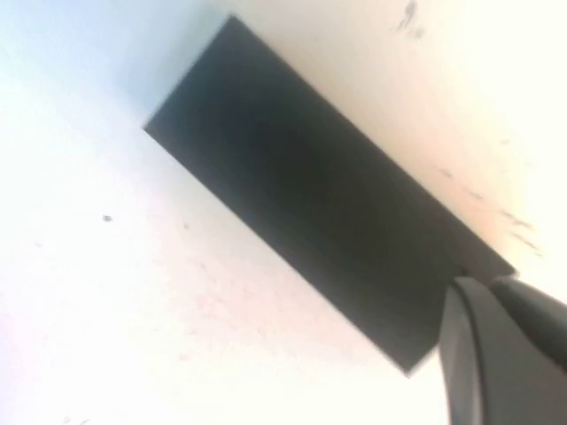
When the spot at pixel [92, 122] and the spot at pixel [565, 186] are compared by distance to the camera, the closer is the spot at pixel [565, 186].
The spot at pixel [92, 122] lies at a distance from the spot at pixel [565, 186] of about 25 centimeters.
